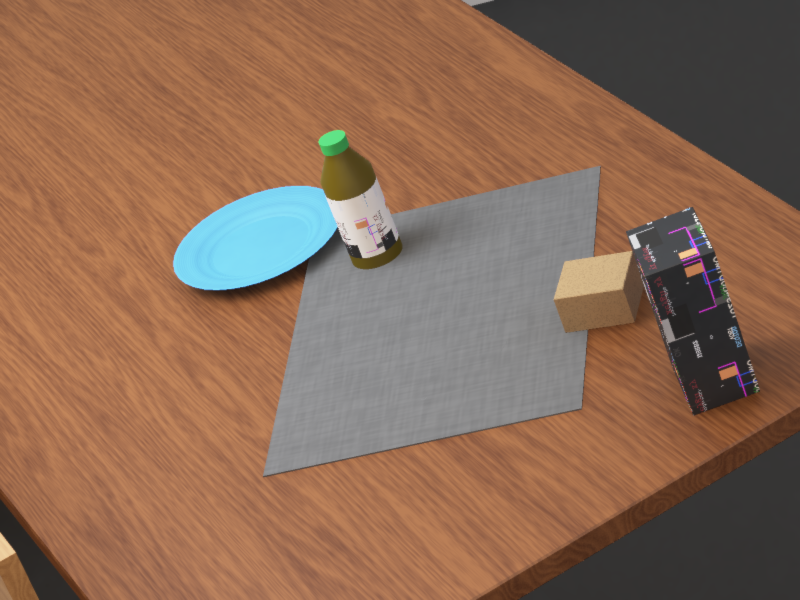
**What's the distance between the bottle near [357, 204] and the plate near [255, 238]?**
0.21 metres

**What distance separates point [699, 295] from the camera?**
2.95 metres

**At what distance from the camera does point [723, 333] appear?**
2.98 metres

**How far does the camera sit from the plate near [255, 238]?**
3.57 metres

**Estimate the distance between the camera and point [364, 205].**
3.40 metres

